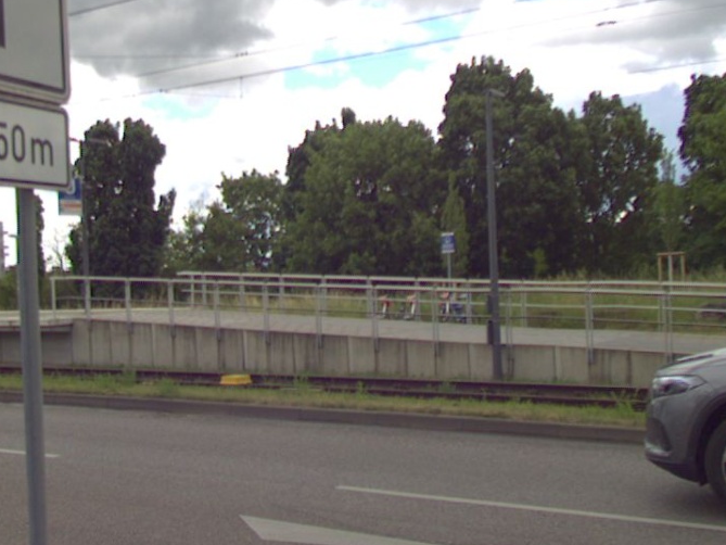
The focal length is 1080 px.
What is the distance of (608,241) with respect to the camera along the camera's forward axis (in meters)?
49.1

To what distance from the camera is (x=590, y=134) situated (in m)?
47.2

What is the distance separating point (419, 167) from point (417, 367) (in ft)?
89.4

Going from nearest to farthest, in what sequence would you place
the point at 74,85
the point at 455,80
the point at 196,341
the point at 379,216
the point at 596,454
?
the point at 74,85 → the point at 596,454 → the point at 196,341 → the point at 379,216 → the point at 455,80

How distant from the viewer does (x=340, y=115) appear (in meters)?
51.6

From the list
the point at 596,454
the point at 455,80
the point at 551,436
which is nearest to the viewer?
the point at 596,454

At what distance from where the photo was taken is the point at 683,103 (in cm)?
4702

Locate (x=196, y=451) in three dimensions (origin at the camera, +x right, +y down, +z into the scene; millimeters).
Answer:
(-1556, 1618, 9983)

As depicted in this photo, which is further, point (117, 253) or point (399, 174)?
point (117, 253)

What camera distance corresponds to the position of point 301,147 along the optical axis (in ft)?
170

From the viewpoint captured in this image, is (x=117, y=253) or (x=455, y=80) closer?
(x=455, y=80)

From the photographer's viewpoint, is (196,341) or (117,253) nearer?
(196,341)

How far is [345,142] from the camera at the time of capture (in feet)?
156

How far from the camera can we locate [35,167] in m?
4.16

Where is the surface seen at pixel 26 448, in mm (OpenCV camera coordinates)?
(-3311, 1690, 10344)

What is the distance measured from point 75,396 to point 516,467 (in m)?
7.11

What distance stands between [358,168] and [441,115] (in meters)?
5.95

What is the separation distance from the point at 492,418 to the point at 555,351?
7.00 metres

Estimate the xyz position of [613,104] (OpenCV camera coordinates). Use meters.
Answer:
(10.84, -7.16, 49.54)

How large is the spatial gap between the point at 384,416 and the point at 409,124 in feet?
133

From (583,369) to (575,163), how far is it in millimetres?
28846

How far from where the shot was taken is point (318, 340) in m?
20.2

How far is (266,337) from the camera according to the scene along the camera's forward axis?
68.2 feet
